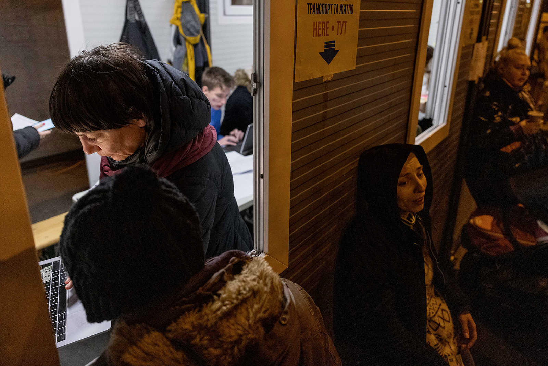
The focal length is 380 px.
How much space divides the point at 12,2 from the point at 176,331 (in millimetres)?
2831

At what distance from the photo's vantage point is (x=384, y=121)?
92.5 inches

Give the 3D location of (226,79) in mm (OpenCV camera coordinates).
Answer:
(-476, -1048, 3859)

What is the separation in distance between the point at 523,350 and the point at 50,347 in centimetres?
270

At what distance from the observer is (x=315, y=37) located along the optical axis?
1.54m

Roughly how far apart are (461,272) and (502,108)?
155cm

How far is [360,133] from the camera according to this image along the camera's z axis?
2.10 meters

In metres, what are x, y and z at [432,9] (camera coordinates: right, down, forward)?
(1.03, -1.12, 2.48)

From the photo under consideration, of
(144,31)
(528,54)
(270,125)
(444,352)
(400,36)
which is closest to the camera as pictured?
(270,125)

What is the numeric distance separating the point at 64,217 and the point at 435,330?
178 centimetres

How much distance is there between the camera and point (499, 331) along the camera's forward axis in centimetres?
256

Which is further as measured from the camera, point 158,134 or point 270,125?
point 270,125

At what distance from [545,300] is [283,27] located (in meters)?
2.36

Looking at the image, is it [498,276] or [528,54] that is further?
[528,54]

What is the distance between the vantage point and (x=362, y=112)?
2.06 metres

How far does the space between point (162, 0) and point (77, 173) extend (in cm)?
227

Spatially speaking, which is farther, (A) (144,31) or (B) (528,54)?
(B) (528,54)

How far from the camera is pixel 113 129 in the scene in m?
1.14

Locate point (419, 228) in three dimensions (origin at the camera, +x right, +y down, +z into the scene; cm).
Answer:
(78, 24, 205)

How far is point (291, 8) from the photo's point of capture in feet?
4.47

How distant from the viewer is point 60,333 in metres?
1.07

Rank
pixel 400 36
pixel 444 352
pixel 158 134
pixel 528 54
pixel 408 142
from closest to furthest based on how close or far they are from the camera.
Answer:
pixel 158 134
pixel 444 352
pixel 400 36
pixel 408 142
pixel 528 54

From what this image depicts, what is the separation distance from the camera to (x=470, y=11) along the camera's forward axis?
10.7ft
